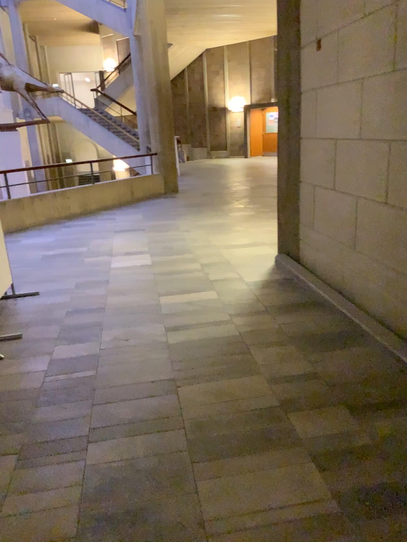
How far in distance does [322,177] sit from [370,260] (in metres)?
0.98

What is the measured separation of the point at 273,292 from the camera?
3.79m

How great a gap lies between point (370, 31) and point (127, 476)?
2.96 m

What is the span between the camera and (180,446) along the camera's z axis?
203cm

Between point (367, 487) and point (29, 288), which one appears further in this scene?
point (29, 288)

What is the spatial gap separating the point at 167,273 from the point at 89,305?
0.95 m

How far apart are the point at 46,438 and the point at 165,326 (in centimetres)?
131

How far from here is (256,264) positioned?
4504mm

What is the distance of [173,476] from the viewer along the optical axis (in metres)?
1.85

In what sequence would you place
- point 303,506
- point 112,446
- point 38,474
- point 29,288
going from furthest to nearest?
1. point 29,288
2. point 112,446
3. point 38,474
4. point 303,506

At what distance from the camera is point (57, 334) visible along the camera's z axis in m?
3.23

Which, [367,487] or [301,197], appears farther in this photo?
[301,197]

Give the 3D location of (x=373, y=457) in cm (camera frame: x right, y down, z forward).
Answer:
(71, 80, 188)

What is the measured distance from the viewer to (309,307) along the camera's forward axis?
11.3 feet

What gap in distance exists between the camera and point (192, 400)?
7.79 feet

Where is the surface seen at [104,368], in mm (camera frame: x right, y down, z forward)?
(-599, 627, 2736)

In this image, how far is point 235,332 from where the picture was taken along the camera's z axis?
312 cm

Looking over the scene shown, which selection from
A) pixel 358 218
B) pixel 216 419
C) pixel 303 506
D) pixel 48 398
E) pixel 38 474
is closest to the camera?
pixel 303 506

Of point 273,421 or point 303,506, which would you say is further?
point 273,421

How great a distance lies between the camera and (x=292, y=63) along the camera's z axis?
4.14m

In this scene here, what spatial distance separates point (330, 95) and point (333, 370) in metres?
2.20

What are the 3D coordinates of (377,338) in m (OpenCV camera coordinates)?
(1.10, 0.47, 2.85)

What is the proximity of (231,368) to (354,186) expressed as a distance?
1.67 m
